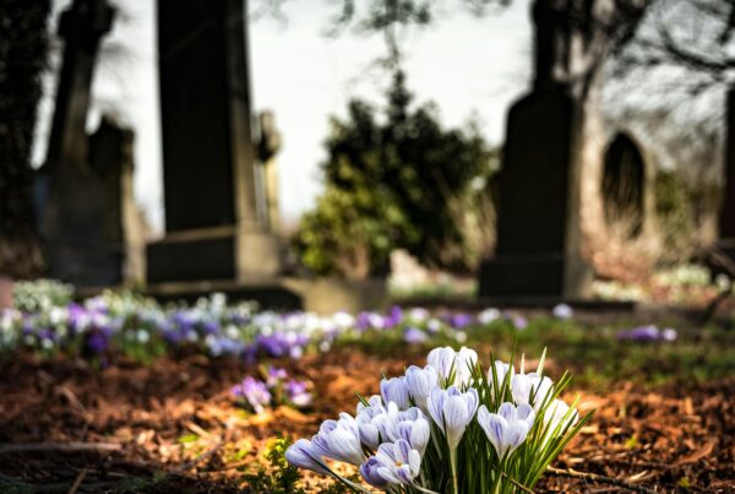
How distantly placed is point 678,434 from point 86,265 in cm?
1071

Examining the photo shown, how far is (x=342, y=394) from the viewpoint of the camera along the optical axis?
3.29 metres

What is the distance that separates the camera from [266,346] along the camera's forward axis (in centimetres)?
447

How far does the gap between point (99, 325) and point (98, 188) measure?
7.17m

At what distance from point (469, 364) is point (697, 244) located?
17.5m

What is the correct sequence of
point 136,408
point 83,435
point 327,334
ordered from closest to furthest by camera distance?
point 83,435 → point 136,408 → point 327,334

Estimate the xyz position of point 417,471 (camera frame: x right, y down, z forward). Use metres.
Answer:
(0.09, 0.40, 1.32)

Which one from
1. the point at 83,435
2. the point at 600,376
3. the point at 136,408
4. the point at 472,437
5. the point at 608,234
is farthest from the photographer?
the point at 608,234

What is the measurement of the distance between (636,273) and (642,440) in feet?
42.6

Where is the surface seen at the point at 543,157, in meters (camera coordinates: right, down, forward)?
(2.47, -1.26, 10.47)

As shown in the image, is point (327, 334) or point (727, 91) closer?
point (327, 334)

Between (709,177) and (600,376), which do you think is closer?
(600,376)

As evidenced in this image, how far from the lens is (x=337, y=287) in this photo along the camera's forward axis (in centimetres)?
778

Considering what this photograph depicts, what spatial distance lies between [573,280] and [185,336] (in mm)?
6988

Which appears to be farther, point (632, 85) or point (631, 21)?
point (632, 85)

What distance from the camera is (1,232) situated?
10727 millimetres

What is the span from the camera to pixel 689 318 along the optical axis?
30.5 ft

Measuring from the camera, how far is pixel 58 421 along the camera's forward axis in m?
2.98

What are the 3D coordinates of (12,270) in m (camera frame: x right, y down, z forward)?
(-5.03, 0.33, 10.56)

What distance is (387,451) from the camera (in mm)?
1324

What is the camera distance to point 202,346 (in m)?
4.86

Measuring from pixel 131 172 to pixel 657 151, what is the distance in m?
18.1

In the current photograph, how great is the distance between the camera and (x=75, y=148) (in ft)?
37.4
